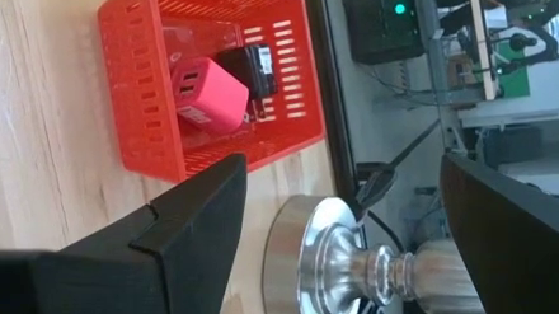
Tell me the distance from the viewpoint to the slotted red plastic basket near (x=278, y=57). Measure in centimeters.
31.9
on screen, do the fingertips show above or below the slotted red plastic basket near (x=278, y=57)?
below
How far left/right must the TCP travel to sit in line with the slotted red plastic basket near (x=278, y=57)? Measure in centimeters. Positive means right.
-3.3
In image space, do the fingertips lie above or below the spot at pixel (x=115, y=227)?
above
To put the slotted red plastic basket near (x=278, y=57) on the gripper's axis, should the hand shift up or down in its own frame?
down
